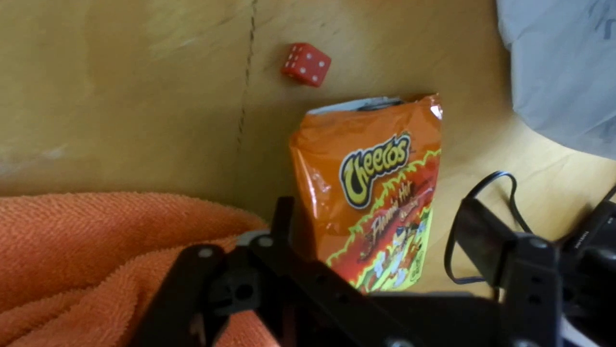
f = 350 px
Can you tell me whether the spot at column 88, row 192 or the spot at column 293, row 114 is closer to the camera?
the spot at column 88, row 192
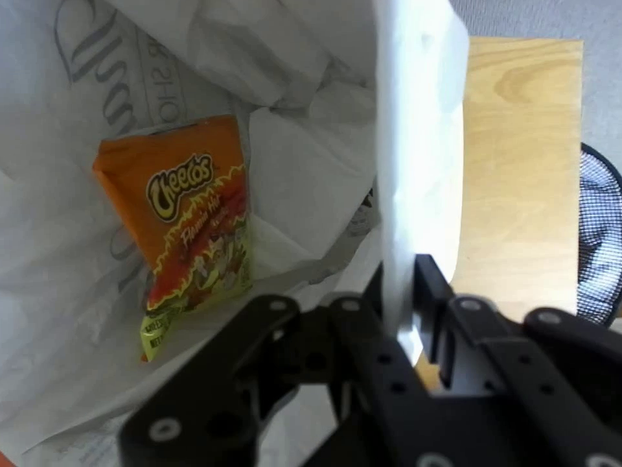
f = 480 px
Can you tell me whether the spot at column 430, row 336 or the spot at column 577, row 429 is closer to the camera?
the spot at column 577, row 429
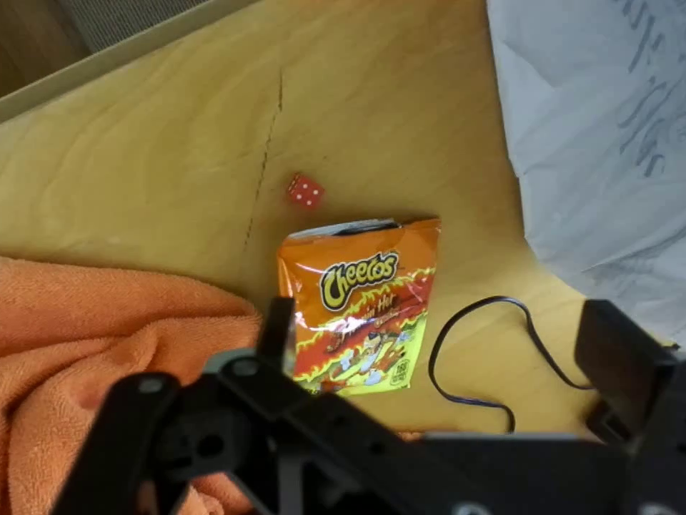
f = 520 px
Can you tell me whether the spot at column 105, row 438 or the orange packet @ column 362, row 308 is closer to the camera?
the spot at column 105, row 438
